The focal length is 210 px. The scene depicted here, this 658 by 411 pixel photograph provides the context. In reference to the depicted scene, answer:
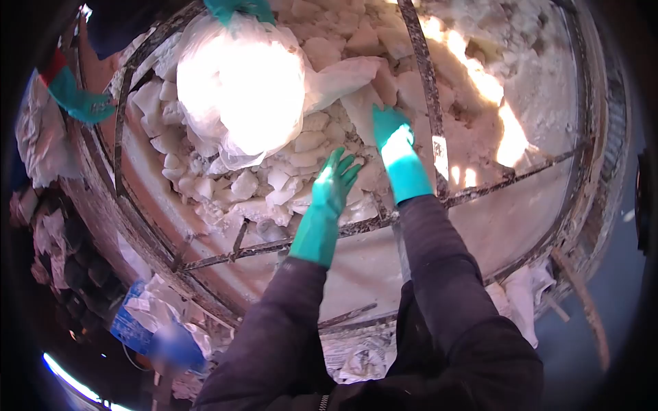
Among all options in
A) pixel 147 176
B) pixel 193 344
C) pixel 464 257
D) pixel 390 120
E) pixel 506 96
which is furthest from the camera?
pixel 193 344

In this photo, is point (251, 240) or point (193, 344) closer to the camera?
point (251, 240)

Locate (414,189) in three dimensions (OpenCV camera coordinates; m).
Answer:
(0.156, -0.026, 0.369)

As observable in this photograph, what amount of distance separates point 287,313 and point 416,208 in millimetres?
275

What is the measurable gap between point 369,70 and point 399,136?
0.661ft

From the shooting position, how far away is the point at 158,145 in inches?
22.69

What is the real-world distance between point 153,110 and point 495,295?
76.84 inches

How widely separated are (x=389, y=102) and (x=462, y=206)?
55.7 centimetres

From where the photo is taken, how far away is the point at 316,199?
17.52 inches

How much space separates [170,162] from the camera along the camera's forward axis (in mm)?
648

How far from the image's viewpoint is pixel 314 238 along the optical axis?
0.402m

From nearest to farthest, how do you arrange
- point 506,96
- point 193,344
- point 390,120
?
point 390,120
point 506,96
point 193,344

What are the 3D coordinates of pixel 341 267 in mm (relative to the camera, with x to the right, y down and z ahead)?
(56, 313, 999)

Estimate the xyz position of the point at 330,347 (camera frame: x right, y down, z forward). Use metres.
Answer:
(0.008, 1.065, 1.297)

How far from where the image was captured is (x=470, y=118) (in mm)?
637

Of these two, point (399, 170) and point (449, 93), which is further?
point (449, 93)

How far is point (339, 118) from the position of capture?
63.2 centimetres

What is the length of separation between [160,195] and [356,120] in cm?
85.9

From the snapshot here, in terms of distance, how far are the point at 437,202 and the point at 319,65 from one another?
0.446 meters

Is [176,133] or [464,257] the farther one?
[176,133]

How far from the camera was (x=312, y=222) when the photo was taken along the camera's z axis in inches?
16.48

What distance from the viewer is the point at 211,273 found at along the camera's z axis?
105.6 cm

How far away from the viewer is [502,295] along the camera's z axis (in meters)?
0.906
